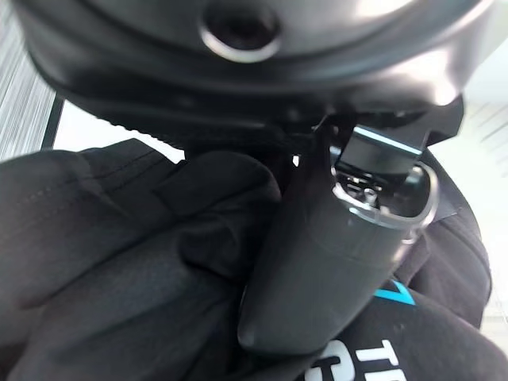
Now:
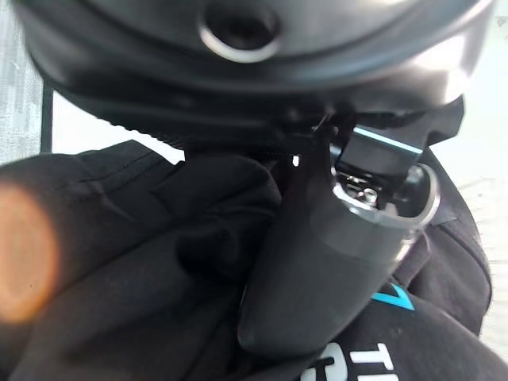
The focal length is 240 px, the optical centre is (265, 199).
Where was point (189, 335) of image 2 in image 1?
moved
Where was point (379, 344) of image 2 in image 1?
moved
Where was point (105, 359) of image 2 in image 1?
moved
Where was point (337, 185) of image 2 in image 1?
on the gripper
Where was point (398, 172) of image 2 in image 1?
on the gripper
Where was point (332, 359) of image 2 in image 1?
moved
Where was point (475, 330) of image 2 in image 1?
on the gripper
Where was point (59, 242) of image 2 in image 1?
moved
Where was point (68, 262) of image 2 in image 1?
moved
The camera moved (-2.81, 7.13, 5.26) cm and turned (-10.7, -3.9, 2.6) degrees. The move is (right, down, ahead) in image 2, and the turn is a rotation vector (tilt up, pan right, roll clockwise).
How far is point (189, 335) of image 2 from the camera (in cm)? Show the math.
In image 1: it moved, so can't triangulate
Depth ~ 7.7 cm
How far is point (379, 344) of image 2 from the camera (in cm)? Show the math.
In image 1: it moved, so can't triangulate
Depth ~ 7.8 cm
